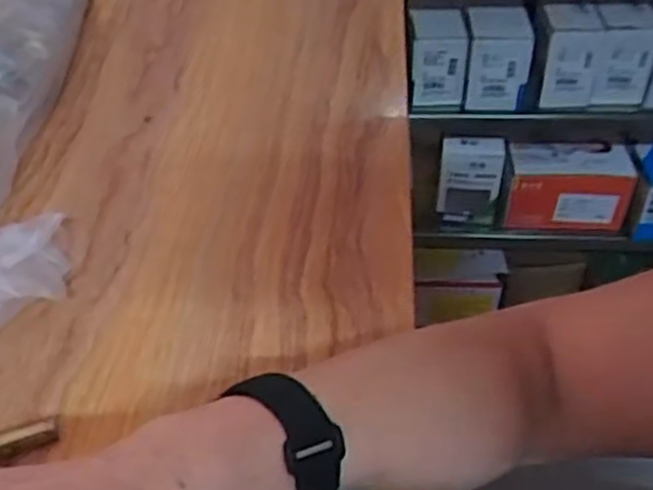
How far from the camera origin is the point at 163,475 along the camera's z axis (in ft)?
0.920

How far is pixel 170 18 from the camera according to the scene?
0.720 m

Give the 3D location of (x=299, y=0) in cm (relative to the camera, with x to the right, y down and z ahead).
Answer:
(-2.7, -24.8, 74.6)

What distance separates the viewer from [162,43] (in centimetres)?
69.1

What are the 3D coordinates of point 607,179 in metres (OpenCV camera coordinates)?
(0.395, -0.092, 1.076)

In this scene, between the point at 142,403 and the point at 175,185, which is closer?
the point at 142,403

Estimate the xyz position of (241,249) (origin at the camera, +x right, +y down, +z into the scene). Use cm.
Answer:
(-5.7, 0.3, 49.6)

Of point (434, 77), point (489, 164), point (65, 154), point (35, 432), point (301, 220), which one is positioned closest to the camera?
point (35, 432)

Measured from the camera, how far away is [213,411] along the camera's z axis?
315 millimetres

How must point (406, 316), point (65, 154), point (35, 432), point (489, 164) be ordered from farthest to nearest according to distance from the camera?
point (489, 164) > point (65, 154) > point (406, 316) > point (35, 432)

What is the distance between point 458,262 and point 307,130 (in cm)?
69.4

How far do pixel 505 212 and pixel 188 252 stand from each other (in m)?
0.702

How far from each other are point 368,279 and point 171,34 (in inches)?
14.40

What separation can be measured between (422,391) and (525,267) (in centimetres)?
91.5

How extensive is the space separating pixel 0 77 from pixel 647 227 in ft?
2.890

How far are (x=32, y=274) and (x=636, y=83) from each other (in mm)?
788

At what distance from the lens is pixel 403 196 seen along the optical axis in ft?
1.726

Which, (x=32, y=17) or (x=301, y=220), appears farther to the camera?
(x=32, y=17)

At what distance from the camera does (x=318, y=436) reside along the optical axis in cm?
31.6

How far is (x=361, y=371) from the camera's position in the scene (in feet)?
1.151

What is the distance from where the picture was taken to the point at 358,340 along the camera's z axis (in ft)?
1.440

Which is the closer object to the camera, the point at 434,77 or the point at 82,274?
the point at 82,274

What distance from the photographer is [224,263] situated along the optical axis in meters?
0.487
